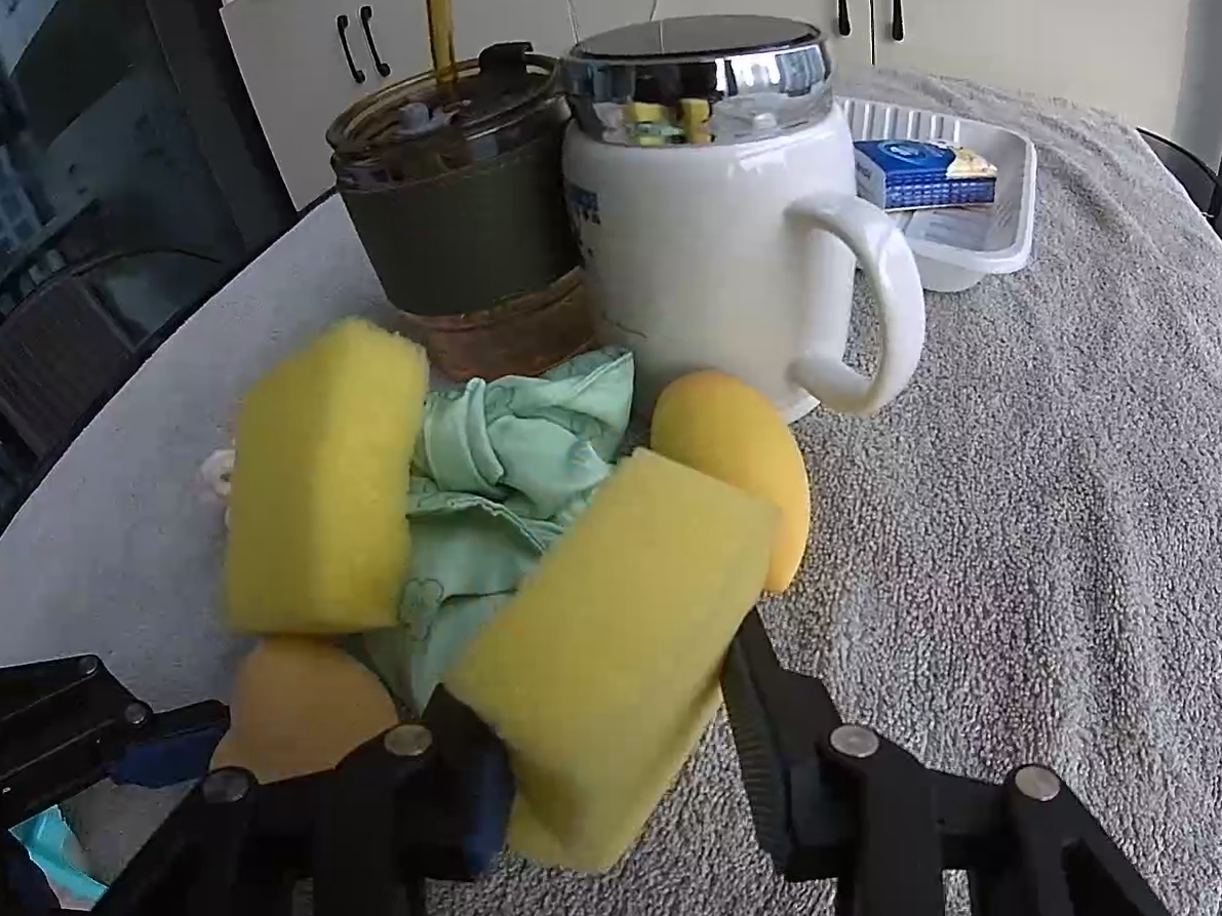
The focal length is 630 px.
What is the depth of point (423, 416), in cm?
15.1
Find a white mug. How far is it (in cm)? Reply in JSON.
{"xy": [724, 259], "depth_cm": 15.4}
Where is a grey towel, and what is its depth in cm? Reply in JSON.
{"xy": [1089, 555], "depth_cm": 15.0}
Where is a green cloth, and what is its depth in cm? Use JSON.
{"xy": [513, 458], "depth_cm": 14.9}
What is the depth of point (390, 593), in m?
0.132
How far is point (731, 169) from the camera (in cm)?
13.8
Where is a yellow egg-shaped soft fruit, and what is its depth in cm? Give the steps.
Pixel: (718, 425)
Opposite edges: (675, 380), (806, 542)
Apparent size = √((806 − 675)² + (542 − 380)²) = 208 px
Actual size ≈ 5.6 cm
Distance from the camera = focal length × actual size ÷ apparent size = 630 × 5.6 ÷ 208 = 17.0 cm
